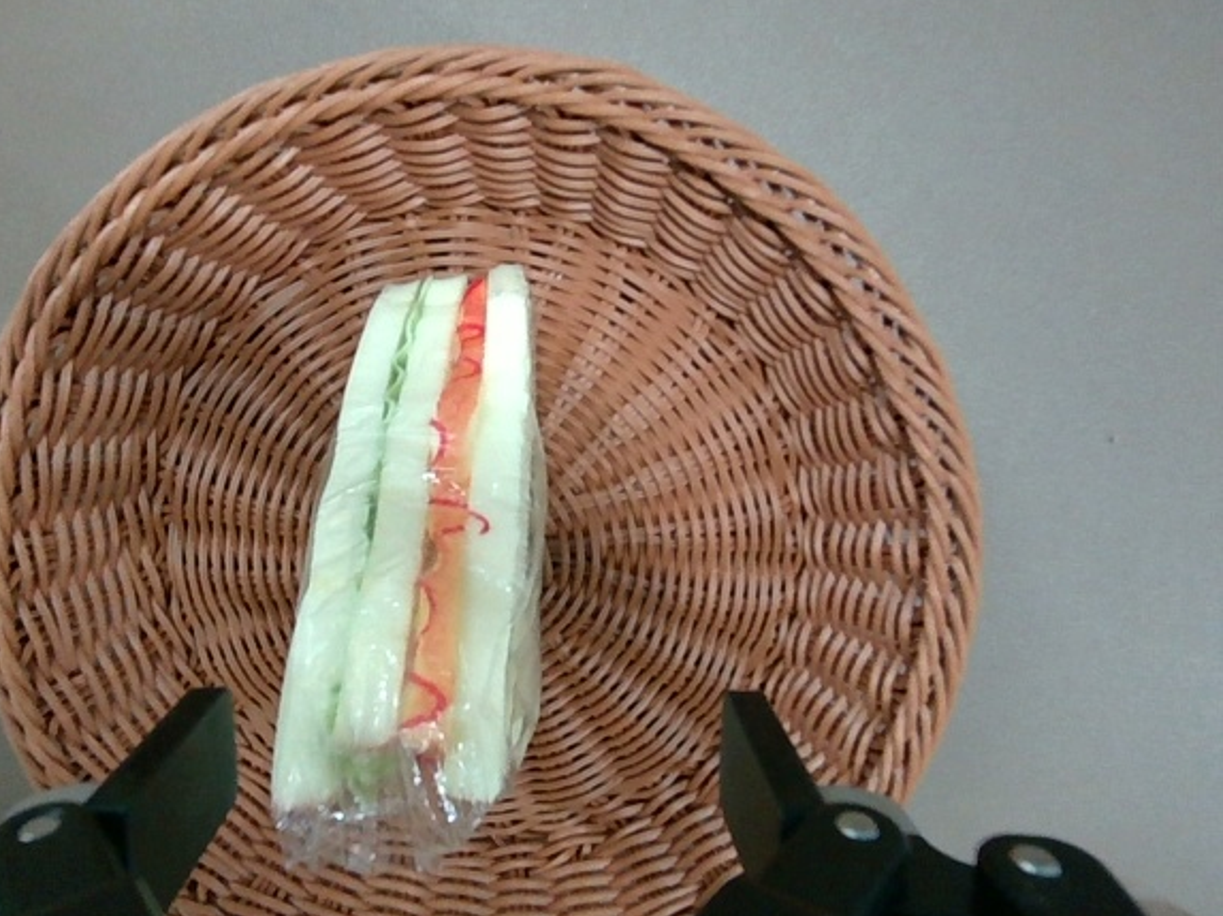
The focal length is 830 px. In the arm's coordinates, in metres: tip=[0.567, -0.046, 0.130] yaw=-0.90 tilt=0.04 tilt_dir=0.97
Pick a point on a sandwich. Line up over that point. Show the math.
Sandwich: at (425, 579)
Spot straight below the gripper: (488, 681)
Error right in the picture ≈ -0.014 m
Error up in the picture ≈ 0.020 m
Picture right, in the arm's axes = (cos(yaw), sin(yaw)) = (cos(-0.90), sin(-0.90)) = (0.622, -0.783)
Picture up, in the arm's axes = (-sin(yaw), cos(yaw)) = (0.783, 0.622)
Move = error right × picture right + error up × picture up = -0.014 × (0.622, -0.783) + 0.020 × (0.783, 0.622) = (0.007, 0.023) m
Goal = tip + move = (0.567, -0.046) + (0.007, 0.023) = (0.574, -0.023) m
Distance to move = √(0.007² + 0.023²) = 0.024 m
Lined up before moving (within 0.02 m)? 0.024 ≥ 0.02, so no
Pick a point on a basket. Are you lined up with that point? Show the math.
Basket: at (754, 406)
Spot straight below the gripper: (488, 681)
Error right in the picture ≈ 0.081 m
Error up in the picture ≈ 0.048 m
Picture right, in the arm's axes = (cos(yaw), sin(yaw)) = (cos(-0.90), sin(-0.90)) = (0.622, -0.783)
Picture up, in the arm's axes = (-sin(yaw), cos(yaw)) = (0.783, 0.622)
Move = error right × picture right + error up × picture up = 0.081 × (0.622, -0.783) + 0.048 × (0.783, 0.622) = (0.088, -0.034) m
Goal = tip + move = (0.567, -0.046) + (0.088, -0.034) = (0.655, -0.080) m
Distance to move = √(0.088² + (-0.034)²) = 0.094 m
Lined up (within 0.02 m)? 0.094 ≥ 0.02, so no
